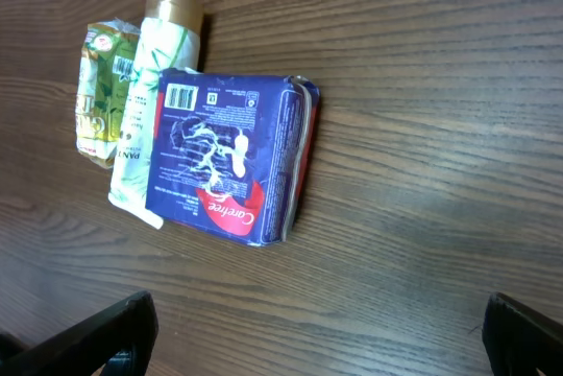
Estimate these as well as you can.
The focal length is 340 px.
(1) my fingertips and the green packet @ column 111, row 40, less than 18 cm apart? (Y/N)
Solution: N
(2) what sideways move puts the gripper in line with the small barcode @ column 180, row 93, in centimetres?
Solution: left 10.7
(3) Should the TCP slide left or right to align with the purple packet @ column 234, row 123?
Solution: left
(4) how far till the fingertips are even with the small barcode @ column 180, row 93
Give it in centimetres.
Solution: 19.3
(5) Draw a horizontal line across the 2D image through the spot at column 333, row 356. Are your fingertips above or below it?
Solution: above
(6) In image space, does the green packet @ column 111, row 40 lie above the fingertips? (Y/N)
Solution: Y
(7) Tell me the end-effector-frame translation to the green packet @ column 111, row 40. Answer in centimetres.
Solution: left 19.0, up 6.5, forward 25.9
